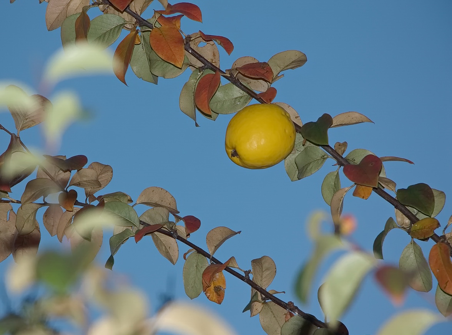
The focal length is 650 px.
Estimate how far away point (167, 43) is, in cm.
66.0
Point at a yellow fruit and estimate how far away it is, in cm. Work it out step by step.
Position in the image: (260, 136)
Edge pixels: (227, 153), (290, 120)
Apparent span = √((290 − 227)² + (153 − 120)²) = 71 px
True span ≈ 7.5 cm
Distance = focal length × true span / apparent span = 650 × 7.5 / 71 = 68.7 cm
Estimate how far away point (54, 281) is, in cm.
32.2
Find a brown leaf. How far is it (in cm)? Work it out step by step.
Position in the image: (124, 55)
Edge pixels: (117, 78), (131, 30)
Apparent span = √((131 − 117)² + (78 − 30)²) = 50 px
True span ≈ 5.2 cm
Distance = focal length × true span / apparent span = 650 × 5.2 / 50 = 67.6 cm
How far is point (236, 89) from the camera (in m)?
0.736
